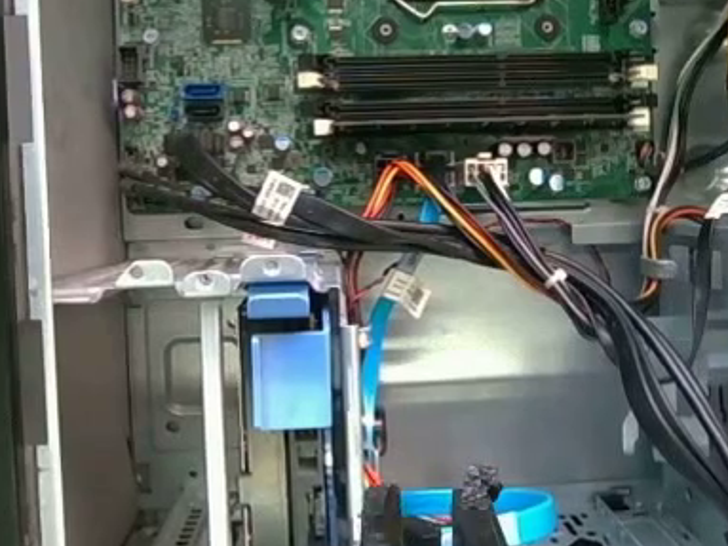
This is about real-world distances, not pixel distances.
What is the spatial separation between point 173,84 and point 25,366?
178mm

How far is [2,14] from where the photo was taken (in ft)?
0.60

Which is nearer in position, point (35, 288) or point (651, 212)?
point (35, 288)

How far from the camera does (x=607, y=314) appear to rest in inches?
11.41

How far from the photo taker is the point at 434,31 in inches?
13.29

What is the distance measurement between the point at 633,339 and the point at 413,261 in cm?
9.1

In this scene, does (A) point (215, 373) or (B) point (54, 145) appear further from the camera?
(B) point (54, 145)

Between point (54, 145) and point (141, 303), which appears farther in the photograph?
point (141, 303)

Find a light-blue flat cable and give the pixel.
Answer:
(506,514)

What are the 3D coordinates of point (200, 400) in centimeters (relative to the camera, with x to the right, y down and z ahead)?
(-7.7, 6.0, 36.3)

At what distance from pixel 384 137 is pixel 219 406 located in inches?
6.67

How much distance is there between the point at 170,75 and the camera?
1.094 ft

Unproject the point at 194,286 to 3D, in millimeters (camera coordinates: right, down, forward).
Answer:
(-45, 3, 203)

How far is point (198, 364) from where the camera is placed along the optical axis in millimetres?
362

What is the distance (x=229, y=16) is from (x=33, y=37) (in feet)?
0.52

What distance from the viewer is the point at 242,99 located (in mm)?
335

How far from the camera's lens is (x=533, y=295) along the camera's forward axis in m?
0.37

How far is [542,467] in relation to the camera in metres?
0.38
